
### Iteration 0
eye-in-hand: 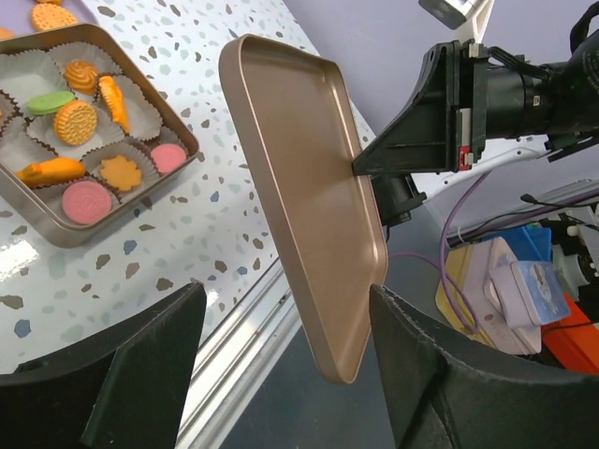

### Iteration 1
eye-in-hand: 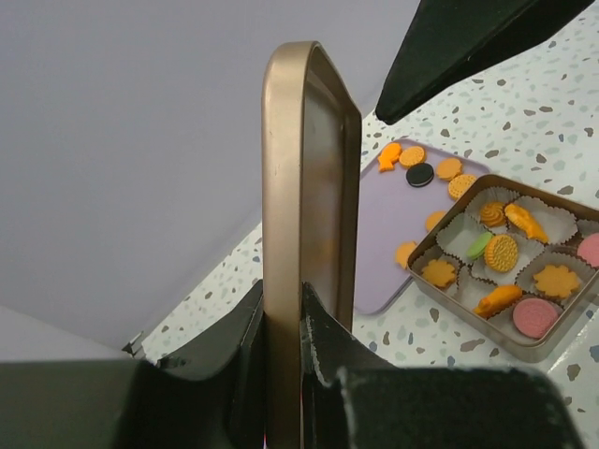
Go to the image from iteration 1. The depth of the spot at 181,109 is 23.9 inches.
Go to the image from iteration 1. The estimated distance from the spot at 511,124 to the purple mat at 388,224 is 10.4 inches.
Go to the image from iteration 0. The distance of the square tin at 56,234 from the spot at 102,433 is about 13.1 inches.
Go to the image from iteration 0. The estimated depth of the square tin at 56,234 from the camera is 13.4 inches.
